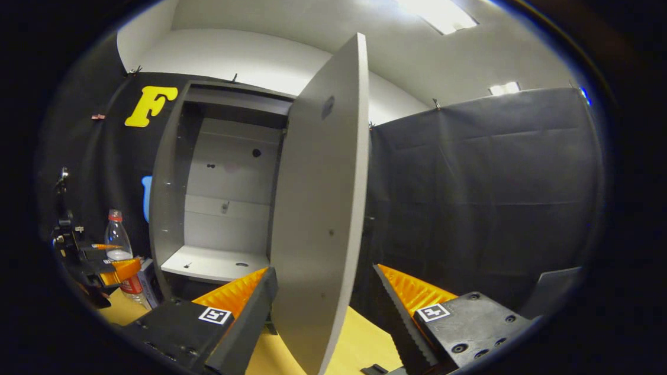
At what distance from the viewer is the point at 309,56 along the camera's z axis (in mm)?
1382

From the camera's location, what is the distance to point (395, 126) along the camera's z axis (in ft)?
4.102

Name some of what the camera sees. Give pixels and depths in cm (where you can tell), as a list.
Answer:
- door [321, 215]: 24.3 cm
- cabinet [170, 202]: 41.7 cm
- wooden table [357, 344]
- grey panel [551, 288]
- bottle [116, 241]

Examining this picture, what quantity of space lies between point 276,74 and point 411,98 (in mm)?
1870

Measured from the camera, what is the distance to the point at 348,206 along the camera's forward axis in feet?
0.626

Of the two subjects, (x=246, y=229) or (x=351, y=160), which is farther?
(x=246, y=229)

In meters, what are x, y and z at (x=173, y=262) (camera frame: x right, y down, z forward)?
(-0.471, 0.261, 0.371)

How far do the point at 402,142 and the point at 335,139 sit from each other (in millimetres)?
1080

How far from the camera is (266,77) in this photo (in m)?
1.182

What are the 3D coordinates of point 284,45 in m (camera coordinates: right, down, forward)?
(-0.441, -1.519, 1.266)

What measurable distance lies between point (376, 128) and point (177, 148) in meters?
1.335

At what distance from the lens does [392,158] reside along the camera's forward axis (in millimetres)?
1221

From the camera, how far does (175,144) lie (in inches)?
15.83

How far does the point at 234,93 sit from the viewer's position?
0.460 m

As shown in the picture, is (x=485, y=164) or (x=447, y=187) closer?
(x=485, y=164)

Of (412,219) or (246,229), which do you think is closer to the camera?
(246,229)

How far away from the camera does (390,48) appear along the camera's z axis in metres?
1.517

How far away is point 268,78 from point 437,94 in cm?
230.4
